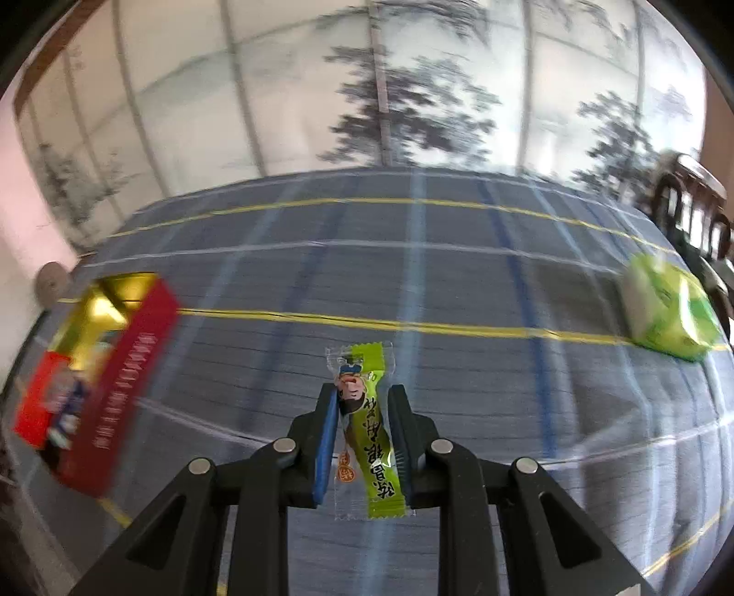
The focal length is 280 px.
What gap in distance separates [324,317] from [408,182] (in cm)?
29.1

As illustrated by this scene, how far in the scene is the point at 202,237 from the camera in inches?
14.32

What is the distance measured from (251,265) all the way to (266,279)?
0.040 m

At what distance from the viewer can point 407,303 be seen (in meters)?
0.234

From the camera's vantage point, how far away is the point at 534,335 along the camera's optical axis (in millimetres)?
197

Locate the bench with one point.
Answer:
(694, 182)

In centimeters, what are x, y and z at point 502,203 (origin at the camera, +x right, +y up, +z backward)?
(20.1, 16.3, -34.4)

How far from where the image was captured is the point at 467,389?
177 millimetres

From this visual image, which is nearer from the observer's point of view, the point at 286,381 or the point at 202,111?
the point at 286,381

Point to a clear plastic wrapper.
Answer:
[367, 436]

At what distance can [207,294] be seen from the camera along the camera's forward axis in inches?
10.70

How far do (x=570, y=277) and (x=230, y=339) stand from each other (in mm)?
341

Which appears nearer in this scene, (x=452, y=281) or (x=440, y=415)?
(x=440, y=415)

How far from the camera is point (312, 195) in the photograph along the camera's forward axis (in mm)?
400

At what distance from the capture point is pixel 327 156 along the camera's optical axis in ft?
2.854

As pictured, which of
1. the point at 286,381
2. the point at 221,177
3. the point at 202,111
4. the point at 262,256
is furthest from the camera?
the point at 221,177

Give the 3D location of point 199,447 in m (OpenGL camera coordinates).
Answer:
(-0.116, -0.093, -0.161)

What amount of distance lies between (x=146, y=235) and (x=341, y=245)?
432 mm

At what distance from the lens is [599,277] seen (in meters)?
0.233
